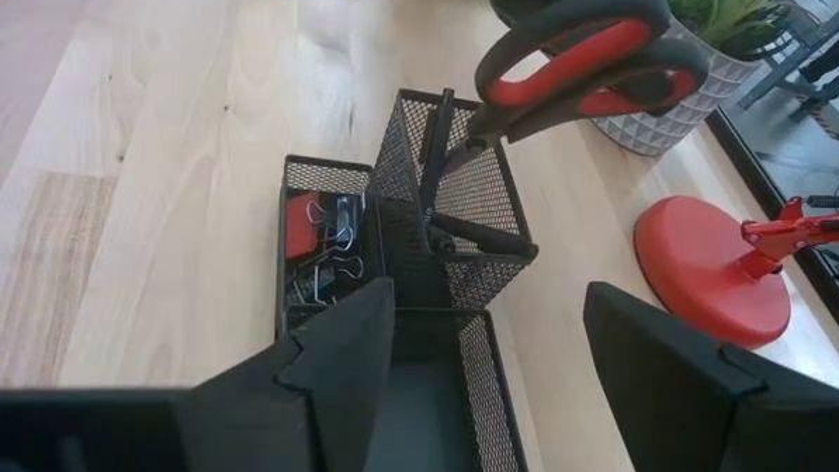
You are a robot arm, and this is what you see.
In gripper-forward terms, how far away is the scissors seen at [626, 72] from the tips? 68 mm
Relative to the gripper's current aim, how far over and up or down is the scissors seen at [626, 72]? 49 mm right, 53 mm up
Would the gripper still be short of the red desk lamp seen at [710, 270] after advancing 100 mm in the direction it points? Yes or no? yes
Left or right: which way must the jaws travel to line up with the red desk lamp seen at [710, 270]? right
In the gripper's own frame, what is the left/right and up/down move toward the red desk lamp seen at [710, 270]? 205 mm right, 105 mm down
